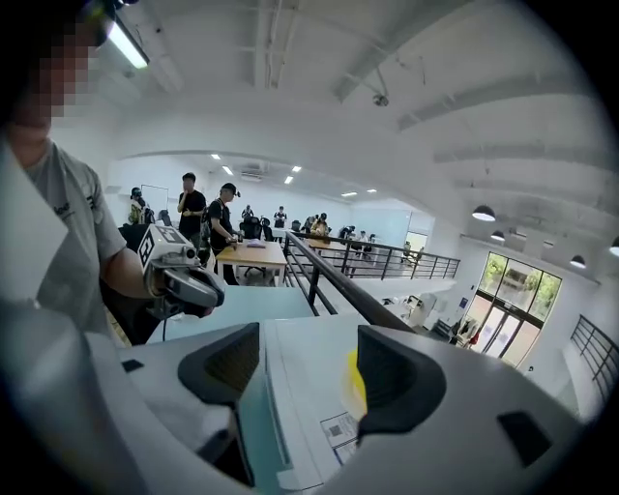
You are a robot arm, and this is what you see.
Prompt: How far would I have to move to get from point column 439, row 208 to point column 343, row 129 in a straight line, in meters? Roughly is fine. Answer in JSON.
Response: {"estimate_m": 3.53}

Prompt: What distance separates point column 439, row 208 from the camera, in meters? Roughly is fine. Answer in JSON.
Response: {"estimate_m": 3.35}

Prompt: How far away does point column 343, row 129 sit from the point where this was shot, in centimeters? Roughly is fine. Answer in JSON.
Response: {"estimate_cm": 217}

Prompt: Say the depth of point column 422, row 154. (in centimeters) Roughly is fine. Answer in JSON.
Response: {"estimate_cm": 262}

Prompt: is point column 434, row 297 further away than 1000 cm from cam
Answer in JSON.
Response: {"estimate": false}

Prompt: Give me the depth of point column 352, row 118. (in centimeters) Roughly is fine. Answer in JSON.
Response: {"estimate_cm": 212}

